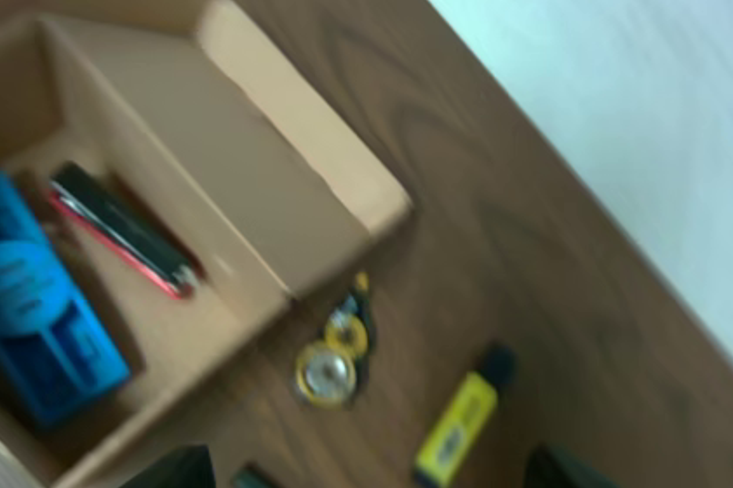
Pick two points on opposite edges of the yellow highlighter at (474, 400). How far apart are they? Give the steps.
Physical size ≈ 11.5 cm
Edge pixels: (423, 486), (506, 349)
Size in pixels = √((506 - 423)² + (486 - 349)²) = 160 px
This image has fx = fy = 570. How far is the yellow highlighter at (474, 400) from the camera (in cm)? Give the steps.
Distance = focal length · physical size / size in pixels = 570 · 11.5 / 160 = 41.0 cm
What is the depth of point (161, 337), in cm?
35.2
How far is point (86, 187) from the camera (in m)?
0.330
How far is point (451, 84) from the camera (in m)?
0.493
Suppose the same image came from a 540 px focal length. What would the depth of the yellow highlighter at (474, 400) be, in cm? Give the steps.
Distance = focal length · physical size / size in pixels = 540 · 11.5 / 160 = 38.8 cm
